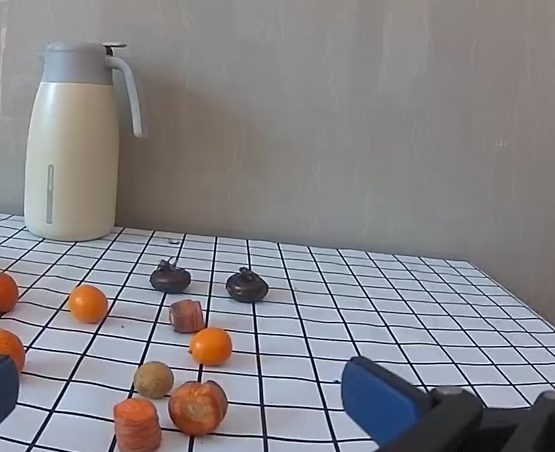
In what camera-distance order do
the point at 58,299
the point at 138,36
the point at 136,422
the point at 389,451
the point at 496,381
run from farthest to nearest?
1. the point at 138,36
2. the point at 58,299
3. the point at 496,381
4. the point at 136,422
5. the point at 389,451

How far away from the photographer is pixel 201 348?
0.381 meters

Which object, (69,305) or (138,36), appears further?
(138,36)

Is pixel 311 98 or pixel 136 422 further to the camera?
pixel 311 98

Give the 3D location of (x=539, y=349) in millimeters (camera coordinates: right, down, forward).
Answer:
(300, 131, 495)

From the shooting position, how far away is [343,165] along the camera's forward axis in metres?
0.785

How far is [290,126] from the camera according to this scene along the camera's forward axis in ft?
2.508

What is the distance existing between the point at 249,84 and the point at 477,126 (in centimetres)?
38.7

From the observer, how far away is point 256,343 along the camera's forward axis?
0.444 meters

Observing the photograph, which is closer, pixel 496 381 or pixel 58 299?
pixel 496 381

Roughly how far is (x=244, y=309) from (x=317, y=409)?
0.182m

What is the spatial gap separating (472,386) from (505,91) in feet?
1.877

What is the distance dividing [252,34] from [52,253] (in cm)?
43.7

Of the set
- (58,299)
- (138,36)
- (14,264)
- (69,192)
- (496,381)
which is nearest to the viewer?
(496,381)

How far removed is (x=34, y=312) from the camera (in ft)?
1.391

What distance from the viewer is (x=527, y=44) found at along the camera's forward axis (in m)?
0.769

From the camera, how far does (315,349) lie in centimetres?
44.7

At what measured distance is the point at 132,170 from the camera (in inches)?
29.73

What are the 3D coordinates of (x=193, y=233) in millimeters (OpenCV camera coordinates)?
(-133, 12, 784)

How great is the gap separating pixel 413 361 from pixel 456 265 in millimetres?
390

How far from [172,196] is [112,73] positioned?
8.50 inches

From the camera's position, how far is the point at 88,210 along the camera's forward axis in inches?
25.29

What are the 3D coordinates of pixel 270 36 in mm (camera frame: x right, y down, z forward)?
(-3, -290, 733)
